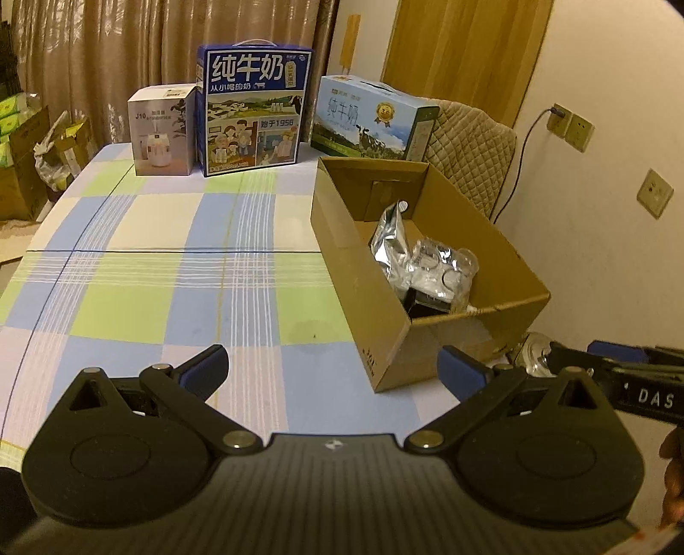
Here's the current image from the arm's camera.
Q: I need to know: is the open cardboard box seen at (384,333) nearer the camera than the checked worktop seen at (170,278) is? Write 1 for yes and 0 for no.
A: 1
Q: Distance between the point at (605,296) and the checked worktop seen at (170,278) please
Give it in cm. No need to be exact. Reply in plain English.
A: They're about 97 centimetres apart.
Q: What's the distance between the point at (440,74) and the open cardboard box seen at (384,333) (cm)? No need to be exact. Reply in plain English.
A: Close to 80 centimetres.
